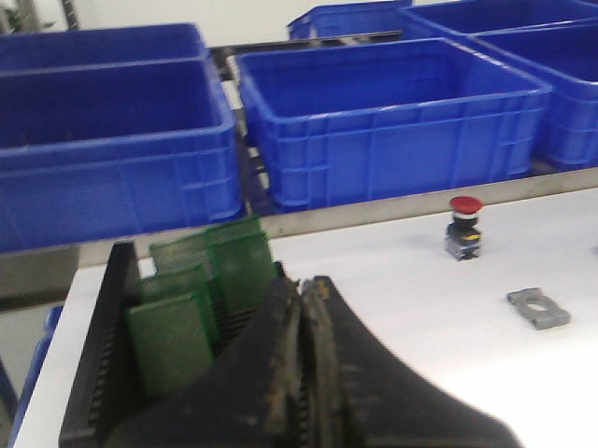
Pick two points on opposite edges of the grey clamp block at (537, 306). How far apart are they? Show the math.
Real size ≈ 5.0 cm
Edge pixels: (520, 291), (557, 325)
Apparent size = sqrt((557 - 520)^2 + (325 - 291)^2) = 50 px
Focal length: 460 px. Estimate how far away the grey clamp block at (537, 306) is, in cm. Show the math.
Distance = focal length * real size / apparent size = 460 * 5.0 / 50 = 46.0 cm
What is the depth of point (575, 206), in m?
0.70
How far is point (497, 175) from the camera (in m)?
0.71
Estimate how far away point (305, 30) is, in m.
1.87
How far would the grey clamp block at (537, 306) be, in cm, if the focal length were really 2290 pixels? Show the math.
Distance = focal length * real size / apparent size = 2290 * 5.0 / 50 = 229.0 cm
